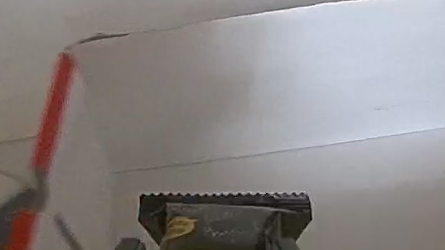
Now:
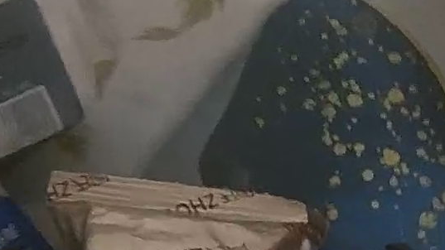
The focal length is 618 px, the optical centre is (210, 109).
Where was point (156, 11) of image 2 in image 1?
out of view
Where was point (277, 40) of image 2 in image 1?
out of view
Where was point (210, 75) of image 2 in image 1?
out of view
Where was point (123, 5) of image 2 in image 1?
out of view
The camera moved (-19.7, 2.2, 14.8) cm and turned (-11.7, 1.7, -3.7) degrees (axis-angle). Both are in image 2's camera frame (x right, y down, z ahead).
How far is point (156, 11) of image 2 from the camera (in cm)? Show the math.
Match in image 1: out of view, so can't triangulate
Estimated depth ≈ 28.6 cm
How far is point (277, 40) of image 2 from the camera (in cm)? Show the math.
Match in image 1: out of view, so can't triangulate
Estimated depth ≈ 26.6 cm
